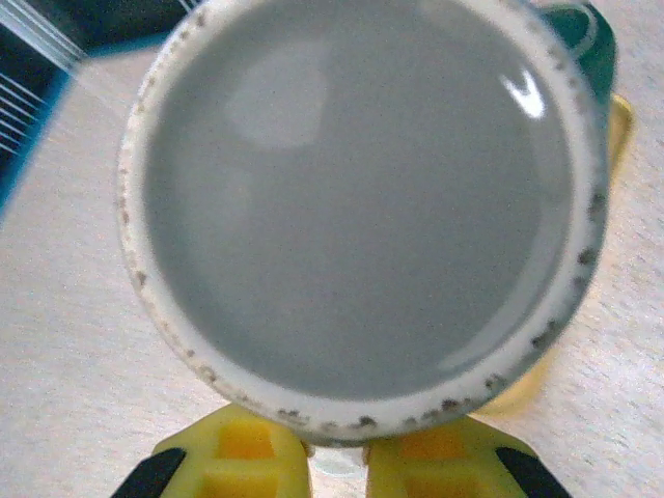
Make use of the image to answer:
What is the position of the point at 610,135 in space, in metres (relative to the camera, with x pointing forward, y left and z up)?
(0.306, -0.211, 0.090)

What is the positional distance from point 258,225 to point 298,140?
15 mm

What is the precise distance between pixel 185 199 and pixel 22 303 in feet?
2.007

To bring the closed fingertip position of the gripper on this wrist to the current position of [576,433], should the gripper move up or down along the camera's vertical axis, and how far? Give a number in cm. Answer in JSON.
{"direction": "down", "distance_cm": 7.9}

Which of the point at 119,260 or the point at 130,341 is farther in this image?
the point at 119,260

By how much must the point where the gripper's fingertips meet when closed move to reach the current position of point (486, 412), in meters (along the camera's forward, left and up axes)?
(0.182, -0.103, -0.074)

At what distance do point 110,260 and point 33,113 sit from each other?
1.460 ft

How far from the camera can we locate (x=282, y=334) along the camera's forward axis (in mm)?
62

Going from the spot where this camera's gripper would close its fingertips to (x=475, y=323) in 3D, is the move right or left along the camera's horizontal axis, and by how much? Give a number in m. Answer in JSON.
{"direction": "right", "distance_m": 0.019}

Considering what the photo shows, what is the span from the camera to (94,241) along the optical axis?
20.51 inches

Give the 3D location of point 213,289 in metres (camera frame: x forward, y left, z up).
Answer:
(0.066, 0.019, -0.006)

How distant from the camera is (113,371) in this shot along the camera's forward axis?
16.79 inches

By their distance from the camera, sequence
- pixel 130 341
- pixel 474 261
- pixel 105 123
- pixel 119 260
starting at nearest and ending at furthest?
pixel 474 261 < pixel 130 341 < pixel 119 260 < pixel 105 123

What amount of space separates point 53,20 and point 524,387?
0.913 m

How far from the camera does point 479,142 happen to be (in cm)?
5.9

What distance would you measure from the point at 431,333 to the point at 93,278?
53.4cm

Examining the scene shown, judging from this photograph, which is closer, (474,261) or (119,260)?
(474,261)

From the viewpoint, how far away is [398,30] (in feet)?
0.199

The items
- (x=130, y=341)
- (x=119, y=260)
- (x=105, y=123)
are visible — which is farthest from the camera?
(x=105, y=123)

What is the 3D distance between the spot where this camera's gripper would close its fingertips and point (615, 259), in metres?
0.272

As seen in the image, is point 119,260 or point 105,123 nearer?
point 119,260

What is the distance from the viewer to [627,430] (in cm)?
24.5

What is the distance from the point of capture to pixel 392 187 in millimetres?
61

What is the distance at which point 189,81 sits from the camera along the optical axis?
0.066 metres

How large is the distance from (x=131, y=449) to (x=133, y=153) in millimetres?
406

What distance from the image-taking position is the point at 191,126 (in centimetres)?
6.8

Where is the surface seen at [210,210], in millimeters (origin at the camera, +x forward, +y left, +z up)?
(67, 20, 7)
